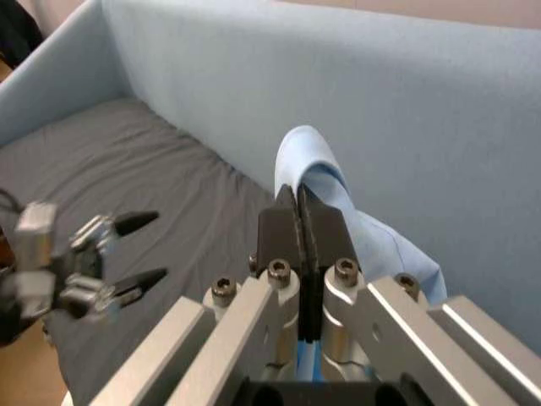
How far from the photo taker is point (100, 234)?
14.71 inches

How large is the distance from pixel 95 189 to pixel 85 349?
0.421 metres

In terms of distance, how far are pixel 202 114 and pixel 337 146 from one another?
0.550m

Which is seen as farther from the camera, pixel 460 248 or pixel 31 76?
pixel 31 76

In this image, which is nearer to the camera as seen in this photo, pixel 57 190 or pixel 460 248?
pixel 460 248

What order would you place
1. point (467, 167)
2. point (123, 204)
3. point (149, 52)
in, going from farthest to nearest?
point (149, 52) → point (123, 204) → point (467, 167)

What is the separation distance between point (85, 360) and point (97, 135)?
748mm

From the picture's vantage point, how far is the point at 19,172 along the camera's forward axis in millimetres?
950

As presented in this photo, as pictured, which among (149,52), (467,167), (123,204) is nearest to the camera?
(467,167)

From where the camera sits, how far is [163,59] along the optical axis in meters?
1.044

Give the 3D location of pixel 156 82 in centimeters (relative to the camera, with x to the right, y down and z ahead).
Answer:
(-47.0, -38.6, 114.8)

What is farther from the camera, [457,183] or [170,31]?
[170,31]

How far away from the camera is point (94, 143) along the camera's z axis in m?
1.019

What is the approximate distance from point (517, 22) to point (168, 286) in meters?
0.742

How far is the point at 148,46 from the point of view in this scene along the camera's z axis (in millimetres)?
1096

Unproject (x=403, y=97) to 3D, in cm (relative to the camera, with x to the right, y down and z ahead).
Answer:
(24.4, -14.6, 49.8)

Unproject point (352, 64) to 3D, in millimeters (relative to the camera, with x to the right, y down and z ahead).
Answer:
(165, -210, 547)

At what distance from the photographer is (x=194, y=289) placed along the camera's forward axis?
0.586 m

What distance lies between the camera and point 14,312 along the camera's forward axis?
0.999 ft

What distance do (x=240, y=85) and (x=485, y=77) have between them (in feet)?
1.854

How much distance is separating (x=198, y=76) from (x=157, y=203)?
1.178 ft

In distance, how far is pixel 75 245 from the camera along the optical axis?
0.352 metres

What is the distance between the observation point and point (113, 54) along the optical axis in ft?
4.248
